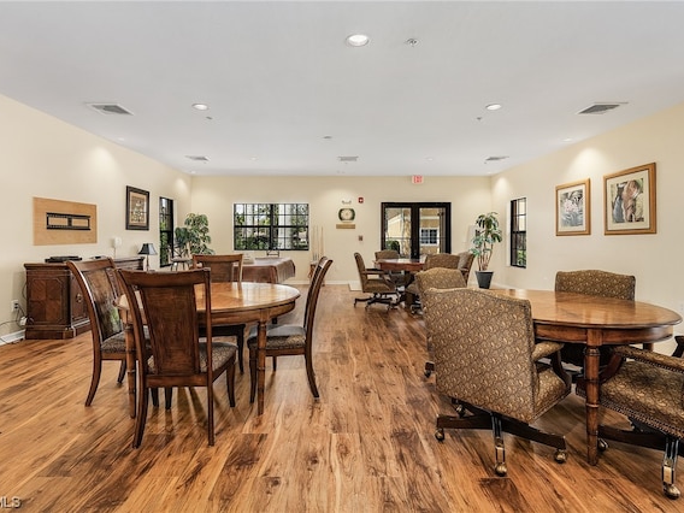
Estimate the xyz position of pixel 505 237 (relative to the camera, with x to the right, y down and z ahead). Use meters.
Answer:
(3.82, -0.44, 9.20)

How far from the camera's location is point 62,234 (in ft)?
16.2

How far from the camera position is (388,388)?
303 centimetres

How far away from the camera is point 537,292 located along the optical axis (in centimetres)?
311

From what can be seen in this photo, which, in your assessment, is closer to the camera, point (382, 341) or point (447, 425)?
point (447, 425)

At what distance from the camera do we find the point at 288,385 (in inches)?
121

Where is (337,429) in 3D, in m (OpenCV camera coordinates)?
(-0.03, 1.06, 2.36)

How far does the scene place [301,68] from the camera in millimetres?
3453

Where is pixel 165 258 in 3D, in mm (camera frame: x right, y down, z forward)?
(-3816, 40, 8127)

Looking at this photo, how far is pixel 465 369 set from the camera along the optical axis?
2024 mm

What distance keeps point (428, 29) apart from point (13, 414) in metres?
3.93

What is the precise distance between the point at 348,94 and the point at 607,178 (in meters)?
4.17

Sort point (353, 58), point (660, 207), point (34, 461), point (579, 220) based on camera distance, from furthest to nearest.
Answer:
point (579, 220), point (660, 207), point (353, 58), point (34, 461)

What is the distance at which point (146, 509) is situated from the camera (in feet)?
5.28

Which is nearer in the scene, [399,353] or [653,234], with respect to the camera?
[399,353]

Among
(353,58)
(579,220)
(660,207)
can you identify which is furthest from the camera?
(579,220)

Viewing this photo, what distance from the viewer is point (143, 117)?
481 centimetres

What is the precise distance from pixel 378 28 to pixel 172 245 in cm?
715

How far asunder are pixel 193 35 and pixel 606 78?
3794 millimetres

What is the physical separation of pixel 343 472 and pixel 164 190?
25.1 feet

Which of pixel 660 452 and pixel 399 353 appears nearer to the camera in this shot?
pixel 660 452

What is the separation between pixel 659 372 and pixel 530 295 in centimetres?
91

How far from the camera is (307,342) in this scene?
2744 millimetres
